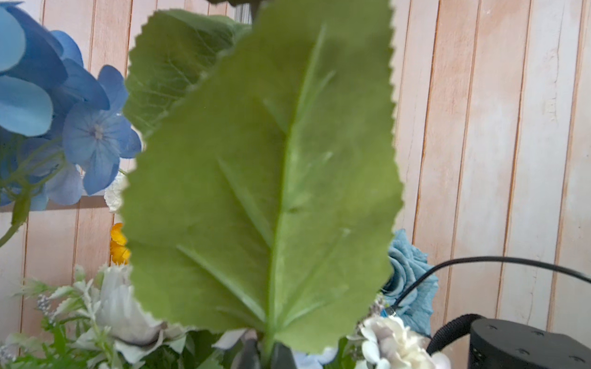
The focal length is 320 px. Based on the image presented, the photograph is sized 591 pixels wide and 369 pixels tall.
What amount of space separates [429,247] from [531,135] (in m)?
0.240

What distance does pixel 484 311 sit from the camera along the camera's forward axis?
0.586 meters

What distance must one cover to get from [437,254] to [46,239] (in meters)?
0.673

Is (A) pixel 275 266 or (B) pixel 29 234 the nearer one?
(A) pixel 275 266

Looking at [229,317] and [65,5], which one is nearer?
[229,317]

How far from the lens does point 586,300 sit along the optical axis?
0.528 m

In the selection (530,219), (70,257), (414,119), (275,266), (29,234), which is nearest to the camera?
(275,266)

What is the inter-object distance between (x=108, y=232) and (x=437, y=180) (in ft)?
2.039

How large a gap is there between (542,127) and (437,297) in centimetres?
32.1

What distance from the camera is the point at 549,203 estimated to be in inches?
21.58

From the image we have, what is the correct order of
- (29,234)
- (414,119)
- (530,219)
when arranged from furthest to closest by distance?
1. (414,119)
2. (530,219)
3. (29,234)

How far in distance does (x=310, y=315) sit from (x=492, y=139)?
0.607m

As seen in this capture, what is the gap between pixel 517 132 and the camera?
0.568 m

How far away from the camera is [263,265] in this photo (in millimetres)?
79

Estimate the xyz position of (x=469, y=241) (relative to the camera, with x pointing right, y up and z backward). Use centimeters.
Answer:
(30.4, -9.3, -59.6)

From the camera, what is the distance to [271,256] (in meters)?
0.079

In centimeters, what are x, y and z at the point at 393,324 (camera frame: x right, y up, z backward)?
(4.5, -6.2, -15.7)

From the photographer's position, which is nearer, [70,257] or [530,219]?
[70,257]

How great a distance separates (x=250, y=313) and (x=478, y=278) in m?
0.615

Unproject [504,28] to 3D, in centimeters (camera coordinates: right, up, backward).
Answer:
(35.8, 25.3, -57.8)

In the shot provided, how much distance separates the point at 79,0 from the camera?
1.560 feet

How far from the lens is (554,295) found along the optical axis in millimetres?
546

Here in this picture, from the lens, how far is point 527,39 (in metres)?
0.564
